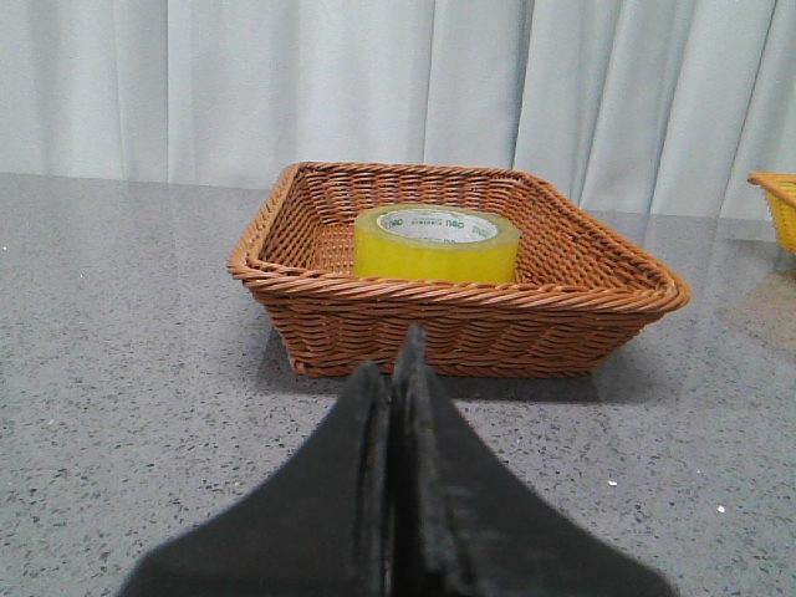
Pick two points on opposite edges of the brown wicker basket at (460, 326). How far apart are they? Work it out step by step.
Real size ~ 24.2 cm
Edge pixels: (229, 269), (669, 269)
Apparent size = 669 - 229 = 440 px
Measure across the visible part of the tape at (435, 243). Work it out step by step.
Real size ~ 10.4 cm
Edge pixels: (355, 238), (518, 248)
Apparent size = sqrt((518 - 355)**2 + (248 - 238)**2) = 163 px
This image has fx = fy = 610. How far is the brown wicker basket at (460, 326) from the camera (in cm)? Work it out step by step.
Distance = focal length * real size / apparent size = 610 * 24.2 / 440 = 33.5 cm
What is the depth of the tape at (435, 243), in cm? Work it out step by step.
Distance = focal length * real size / apparent size = 610 * 10.4 / 163 = 38.9 cm
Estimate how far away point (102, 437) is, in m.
0.276
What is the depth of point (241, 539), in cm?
6.2
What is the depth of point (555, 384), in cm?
34.8
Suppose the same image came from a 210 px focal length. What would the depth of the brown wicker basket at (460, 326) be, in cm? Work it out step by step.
Distance = focal length * real size / apparent size = 210 * 24.2 / 440 = 11.6 cm
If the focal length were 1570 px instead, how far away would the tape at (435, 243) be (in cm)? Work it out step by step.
Distance = focal length * real size / apparent size = 1570 * 10.4 / 163 = 100.2 cm
